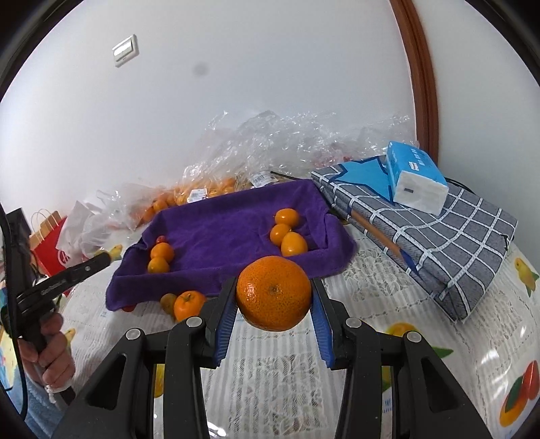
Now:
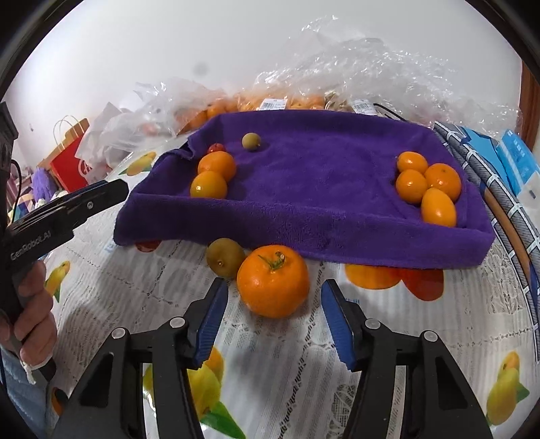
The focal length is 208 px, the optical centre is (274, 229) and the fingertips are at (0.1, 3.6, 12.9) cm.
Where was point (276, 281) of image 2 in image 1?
[187, 307]
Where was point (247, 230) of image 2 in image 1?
[179, 287]
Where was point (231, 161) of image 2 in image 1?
[170, 248]
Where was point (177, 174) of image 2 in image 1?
[139, 261]
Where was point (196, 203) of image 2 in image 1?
[152, 277]
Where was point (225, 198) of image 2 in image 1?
[168, 272]
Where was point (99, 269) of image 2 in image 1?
[99, 328]
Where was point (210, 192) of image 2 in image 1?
[159, 270]
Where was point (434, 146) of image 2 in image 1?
[310, 194]
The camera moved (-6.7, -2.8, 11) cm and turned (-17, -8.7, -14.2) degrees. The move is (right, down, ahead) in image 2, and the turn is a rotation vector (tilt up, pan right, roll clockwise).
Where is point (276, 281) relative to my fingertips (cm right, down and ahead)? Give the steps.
In image 1: (187, 307)
Lens distortion: too large to triangulate
Estimated depth ≈ 10.2 cm
Right of the camera = (x - centre x) * depth / focal length = (276 - 274) * 10.2 / 208 = 0.1 cm
Down from the camera = (y - centre y) * depth / focal length = (281 - 229) * 10.2 / 208 = 2.5 cm
Offset = (right, down, depth) - fingertips = (0.1, 2.5, 10.2) - (0.1, 3.6, 12.9) = (0.0, -1.1, -2.7) cm
If I closed now, would that point be between the fingertips? maybe
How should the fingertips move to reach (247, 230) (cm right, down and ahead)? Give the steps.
In image 1: (179, 287)
Lens distortion: too large to triangulate
Estimated depth ≈ 14.4 cm
Right of the camera = (x - centre x) * depth / focal length = (247 - 274) * 14.4 / 208 = -1.9 cm
Down from the camera = (y - centre y) * depth / focal length = (230 - 229) * 14.4 / 208 = 0.1 cm
Offset = (right, down, depth) - fingertips = (-1.9, 0.1, 14.4) - (0.1, 3.6, 12.9) = (-2.0, -3.5, 1.5) cm
If I closed now, would that point be between the fingertips? no
